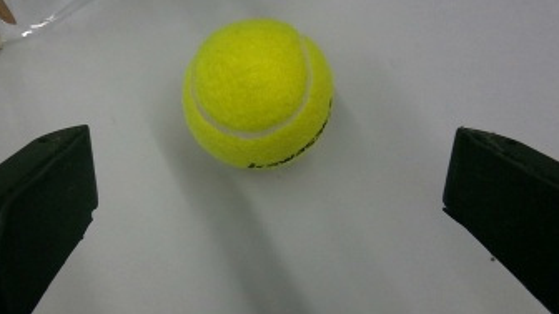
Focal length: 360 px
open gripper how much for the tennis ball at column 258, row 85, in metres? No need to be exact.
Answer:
About 0.06 metres
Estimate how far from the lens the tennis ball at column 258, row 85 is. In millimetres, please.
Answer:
About 131 millimetres
